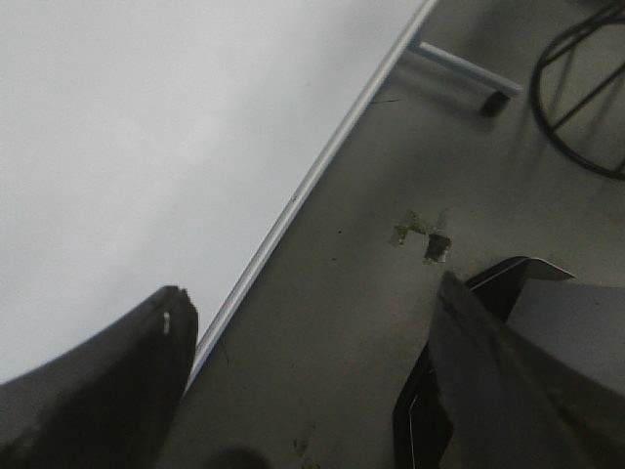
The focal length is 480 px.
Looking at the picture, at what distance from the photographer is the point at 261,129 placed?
1.412ft

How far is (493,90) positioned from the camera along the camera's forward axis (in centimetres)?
122.3

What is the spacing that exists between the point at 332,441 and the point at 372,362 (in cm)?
18.0

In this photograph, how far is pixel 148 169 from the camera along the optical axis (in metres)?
0.367

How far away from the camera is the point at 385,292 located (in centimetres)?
109.2

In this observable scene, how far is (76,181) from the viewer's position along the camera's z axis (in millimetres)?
331

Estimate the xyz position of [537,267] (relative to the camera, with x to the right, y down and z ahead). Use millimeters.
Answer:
(442, 107, 951)

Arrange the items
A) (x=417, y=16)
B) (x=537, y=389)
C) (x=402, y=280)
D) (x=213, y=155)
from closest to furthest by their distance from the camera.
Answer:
(x=537, y=389) → (x=213, y=155) → (x=417, y=16) → (x=402, y=280)

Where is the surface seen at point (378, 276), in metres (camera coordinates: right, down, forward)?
(0.150, 0.146, 1.104)

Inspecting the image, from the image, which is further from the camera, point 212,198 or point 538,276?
point 538,276

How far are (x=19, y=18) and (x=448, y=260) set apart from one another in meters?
0.976

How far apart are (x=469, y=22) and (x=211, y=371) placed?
3.554ft

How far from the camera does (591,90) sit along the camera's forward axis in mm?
1203

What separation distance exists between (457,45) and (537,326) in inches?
30.73

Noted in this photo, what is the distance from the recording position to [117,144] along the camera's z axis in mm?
345

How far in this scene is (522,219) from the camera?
3.672 feet

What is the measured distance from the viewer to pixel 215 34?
1.233 ft

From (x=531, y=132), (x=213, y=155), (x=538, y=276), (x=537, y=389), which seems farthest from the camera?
(x=531, y=132)

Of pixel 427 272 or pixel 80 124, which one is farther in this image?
pixel 427 272

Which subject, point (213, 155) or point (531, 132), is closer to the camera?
point (213, 155)

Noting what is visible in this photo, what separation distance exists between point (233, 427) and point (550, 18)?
1272mm

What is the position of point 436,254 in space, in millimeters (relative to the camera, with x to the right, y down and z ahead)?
(284, 97, 1108)

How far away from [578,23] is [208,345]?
1.271m
